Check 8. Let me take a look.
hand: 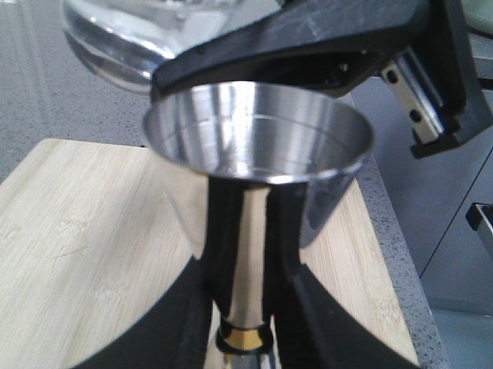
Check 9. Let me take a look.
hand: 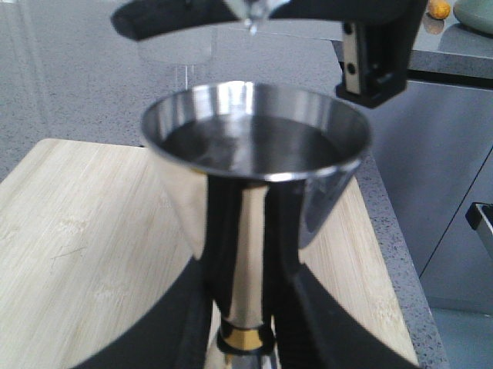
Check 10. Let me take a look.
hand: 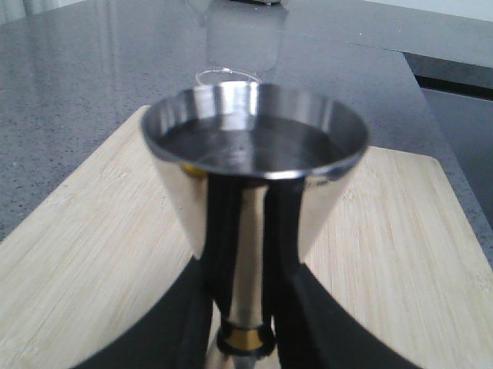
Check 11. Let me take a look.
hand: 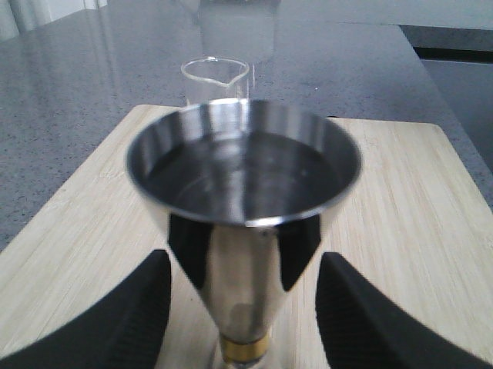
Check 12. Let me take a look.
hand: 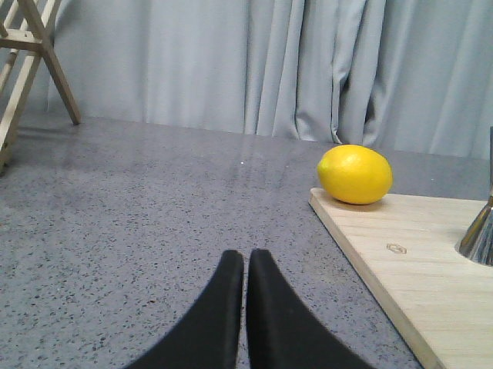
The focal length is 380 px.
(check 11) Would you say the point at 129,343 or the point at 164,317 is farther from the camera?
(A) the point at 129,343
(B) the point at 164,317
B
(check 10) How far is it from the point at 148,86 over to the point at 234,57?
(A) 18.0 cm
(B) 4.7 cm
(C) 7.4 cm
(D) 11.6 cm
A
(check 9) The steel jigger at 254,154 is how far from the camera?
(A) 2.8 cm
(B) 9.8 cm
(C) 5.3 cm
B
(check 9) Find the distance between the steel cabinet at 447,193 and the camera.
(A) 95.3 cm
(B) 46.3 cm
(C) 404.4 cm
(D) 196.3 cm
A
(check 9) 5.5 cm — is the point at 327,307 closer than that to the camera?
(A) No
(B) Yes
A
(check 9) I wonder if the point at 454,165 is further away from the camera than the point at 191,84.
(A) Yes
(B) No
A
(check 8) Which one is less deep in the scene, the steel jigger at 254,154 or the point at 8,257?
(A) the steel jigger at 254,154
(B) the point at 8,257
A
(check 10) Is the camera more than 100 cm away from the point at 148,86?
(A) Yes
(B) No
B
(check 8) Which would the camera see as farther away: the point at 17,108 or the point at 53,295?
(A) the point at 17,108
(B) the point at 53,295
A
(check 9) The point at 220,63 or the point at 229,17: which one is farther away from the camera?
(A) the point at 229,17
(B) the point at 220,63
B
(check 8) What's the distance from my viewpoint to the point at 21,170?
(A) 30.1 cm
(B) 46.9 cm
A
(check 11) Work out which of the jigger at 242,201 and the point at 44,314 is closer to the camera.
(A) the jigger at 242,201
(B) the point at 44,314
A
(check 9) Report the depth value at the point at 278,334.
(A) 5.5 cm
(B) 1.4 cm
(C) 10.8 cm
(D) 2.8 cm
C
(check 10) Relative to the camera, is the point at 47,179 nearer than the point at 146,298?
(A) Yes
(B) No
B
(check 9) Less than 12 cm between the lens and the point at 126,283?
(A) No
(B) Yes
A
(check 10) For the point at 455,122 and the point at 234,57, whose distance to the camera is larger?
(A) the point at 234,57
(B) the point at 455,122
B
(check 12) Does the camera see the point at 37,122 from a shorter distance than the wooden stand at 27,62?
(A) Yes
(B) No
B
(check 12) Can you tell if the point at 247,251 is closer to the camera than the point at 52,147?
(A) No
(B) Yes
B
